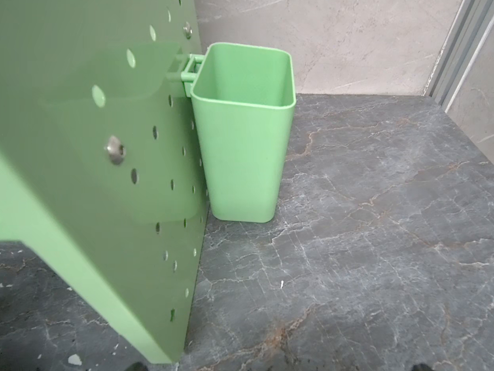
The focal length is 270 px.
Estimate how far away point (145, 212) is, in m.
0.119
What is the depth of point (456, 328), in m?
0.186
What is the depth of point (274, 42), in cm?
38.3
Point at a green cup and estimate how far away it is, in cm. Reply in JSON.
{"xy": [246, 150], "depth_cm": 18.0}
